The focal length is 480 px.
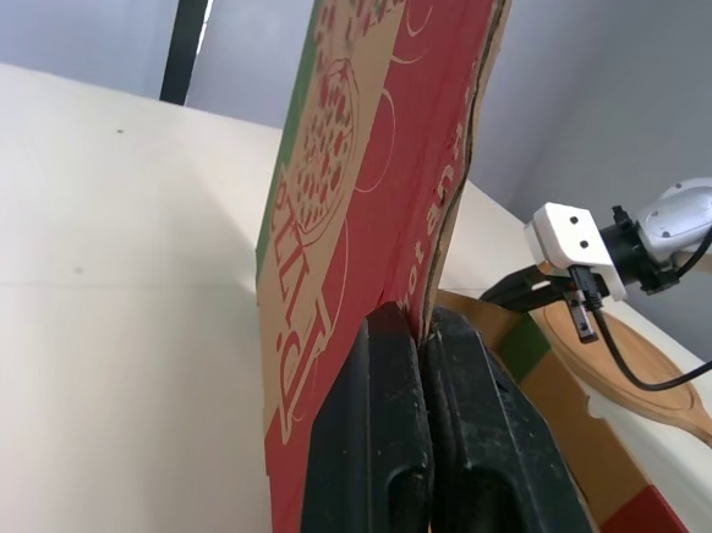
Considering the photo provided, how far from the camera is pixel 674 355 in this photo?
593 mm

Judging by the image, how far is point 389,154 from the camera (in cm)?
12.5

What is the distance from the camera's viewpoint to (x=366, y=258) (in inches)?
5.01

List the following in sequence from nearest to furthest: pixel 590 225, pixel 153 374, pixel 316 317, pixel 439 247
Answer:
pixel 439 247
pixel 316 317
pixel 153 374
pixel 590 225

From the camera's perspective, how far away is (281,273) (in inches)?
9.22

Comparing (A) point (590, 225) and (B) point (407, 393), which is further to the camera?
(A) point (590, 225)

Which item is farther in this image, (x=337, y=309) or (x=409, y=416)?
(x=337, y=309)

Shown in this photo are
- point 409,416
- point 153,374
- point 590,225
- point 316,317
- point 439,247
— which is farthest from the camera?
point 590,225

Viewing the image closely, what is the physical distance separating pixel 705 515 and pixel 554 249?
0.235m

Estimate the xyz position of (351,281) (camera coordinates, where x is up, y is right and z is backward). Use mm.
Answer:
(-4, -1, -136)

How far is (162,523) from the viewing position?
0.191 metres

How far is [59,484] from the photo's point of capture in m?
0.190

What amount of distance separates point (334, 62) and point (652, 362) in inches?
20.34

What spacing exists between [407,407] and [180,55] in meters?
0.849

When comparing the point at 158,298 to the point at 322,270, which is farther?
the point at 158,298

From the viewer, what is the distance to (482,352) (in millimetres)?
72

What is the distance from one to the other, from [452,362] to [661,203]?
0.343 metres

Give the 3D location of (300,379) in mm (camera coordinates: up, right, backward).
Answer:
(-41, -20, -173)

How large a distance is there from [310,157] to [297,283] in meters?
0.057

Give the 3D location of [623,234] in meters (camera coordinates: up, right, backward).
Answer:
(0.023, 0.191, -0.338)

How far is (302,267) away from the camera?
0.640 feet

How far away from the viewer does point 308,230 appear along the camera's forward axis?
0.644 feet
